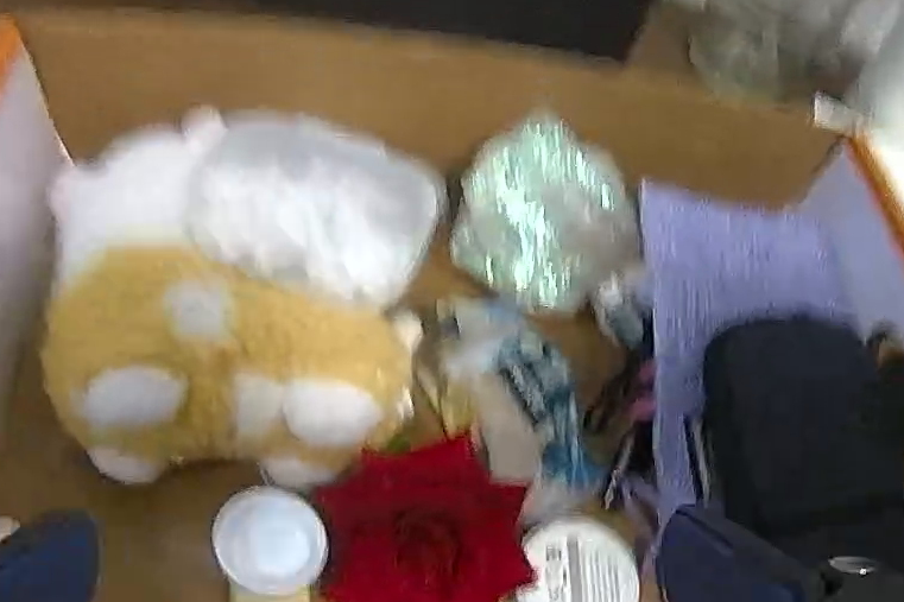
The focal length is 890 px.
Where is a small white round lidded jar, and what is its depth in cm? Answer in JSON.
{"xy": [269, 542], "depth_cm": 22.8}
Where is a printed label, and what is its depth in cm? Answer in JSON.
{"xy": [580, 583], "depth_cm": 25.2}
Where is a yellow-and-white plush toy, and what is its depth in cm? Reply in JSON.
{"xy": [214, 357], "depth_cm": 22.9}
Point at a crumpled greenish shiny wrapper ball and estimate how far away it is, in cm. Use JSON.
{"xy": [544, 207], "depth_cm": 29.4}
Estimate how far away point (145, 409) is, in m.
0.220
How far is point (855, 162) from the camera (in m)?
0.317
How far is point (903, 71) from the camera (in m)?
0.390
